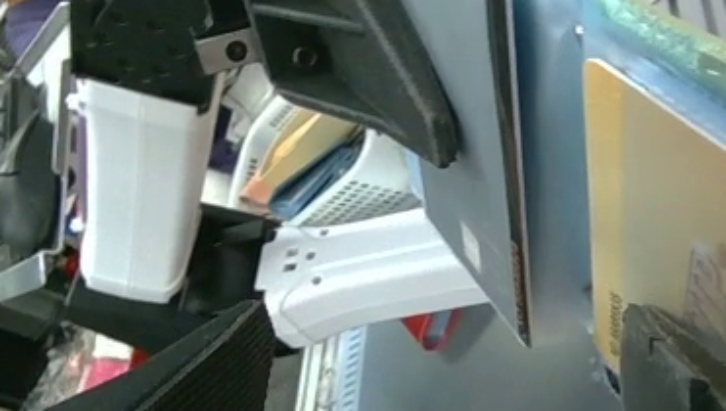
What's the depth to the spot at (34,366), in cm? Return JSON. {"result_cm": 414.9}
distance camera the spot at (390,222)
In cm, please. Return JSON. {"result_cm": 50.0}
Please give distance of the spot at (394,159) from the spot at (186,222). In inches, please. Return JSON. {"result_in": 15.7}
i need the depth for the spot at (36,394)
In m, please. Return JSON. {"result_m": 3.756}
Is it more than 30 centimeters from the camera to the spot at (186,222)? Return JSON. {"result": true}
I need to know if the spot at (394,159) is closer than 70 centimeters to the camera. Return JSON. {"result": false}
